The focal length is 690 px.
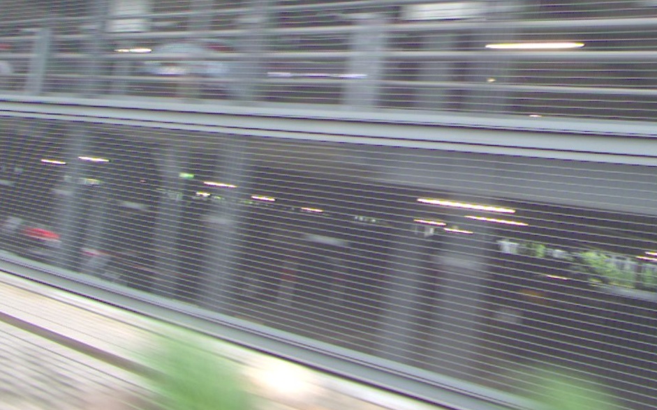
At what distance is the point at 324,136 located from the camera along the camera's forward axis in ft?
18.9

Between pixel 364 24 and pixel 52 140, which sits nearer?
pixel 364 24

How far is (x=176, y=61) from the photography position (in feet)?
24.2

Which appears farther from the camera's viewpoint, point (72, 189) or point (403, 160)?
point (72, 189)

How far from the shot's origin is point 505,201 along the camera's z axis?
5.12 meters

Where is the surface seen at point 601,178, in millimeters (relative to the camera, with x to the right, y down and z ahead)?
(1886, -175, 4551)

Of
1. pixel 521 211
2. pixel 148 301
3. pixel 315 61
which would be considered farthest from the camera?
pixel 148 301

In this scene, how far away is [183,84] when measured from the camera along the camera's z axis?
7.41 m

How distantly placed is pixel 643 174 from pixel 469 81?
54.4 inches

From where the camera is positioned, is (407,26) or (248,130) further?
(248,130)

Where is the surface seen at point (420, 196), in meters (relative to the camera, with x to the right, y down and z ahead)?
(0.78, -0.06, 5.68)

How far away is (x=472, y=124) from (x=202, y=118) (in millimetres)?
2893

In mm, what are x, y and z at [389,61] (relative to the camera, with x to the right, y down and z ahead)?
(522, -1150, 5686)

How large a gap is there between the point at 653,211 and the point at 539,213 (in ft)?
2.39

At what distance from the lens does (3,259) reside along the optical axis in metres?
8.60

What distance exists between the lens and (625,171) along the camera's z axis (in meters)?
4.37

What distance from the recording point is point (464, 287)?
16.0 feet

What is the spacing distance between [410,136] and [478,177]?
0.65m

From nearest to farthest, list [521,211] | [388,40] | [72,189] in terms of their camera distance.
1. [521,211]
2. [388,40]
3. [72,189]

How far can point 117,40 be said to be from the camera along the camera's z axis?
26.7ft

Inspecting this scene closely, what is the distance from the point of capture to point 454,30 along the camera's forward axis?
213 inches

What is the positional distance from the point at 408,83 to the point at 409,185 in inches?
31.8

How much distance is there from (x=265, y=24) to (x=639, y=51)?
3.48m
